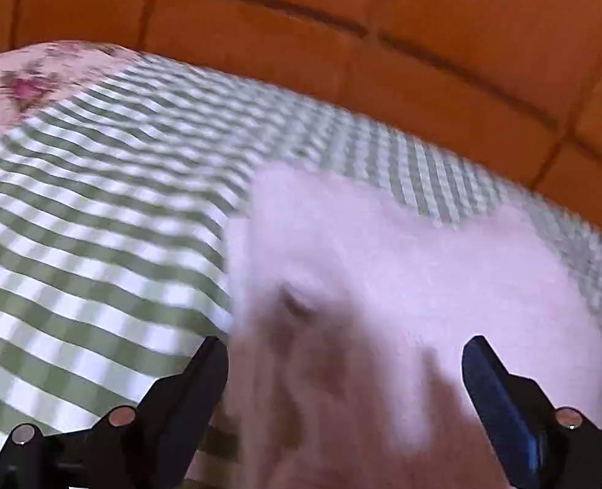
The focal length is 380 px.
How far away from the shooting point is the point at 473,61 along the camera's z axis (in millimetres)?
498

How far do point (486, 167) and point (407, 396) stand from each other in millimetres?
579

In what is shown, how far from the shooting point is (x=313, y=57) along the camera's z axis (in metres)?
0.539

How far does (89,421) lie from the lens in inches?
4.99

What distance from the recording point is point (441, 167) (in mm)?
490

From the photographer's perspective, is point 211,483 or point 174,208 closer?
point 211,483

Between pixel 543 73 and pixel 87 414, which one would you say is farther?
pixel 543 73

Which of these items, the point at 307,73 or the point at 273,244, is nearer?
the point at 273,244

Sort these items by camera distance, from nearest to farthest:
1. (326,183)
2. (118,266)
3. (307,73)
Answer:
(118,266) < (326,183) < (307,73)

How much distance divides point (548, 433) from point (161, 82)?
493mm

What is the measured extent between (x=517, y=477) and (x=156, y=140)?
35.8cm

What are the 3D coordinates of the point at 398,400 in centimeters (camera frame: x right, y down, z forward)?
(3.6, 5.9, 13.0)

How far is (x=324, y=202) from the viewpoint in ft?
0.699

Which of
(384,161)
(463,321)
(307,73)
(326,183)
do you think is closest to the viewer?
(463,321)

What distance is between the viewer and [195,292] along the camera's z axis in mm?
197

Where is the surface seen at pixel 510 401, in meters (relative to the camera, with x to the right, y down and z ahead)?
(0.050, 0.038, 0.075)

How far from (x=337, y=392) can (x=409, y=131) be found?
1.776 feet

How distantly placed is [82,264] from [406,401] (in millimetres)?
180

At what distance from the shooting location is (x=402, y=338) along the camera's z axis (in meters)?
0.151

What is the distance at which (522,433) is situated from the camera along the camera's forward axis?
0.214 feet

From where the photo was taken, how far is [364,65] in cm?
53.8

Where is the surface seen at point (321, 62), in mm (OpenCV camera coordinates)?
(27, -287, 542)

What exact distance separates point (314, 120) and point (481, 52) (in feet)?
0.990
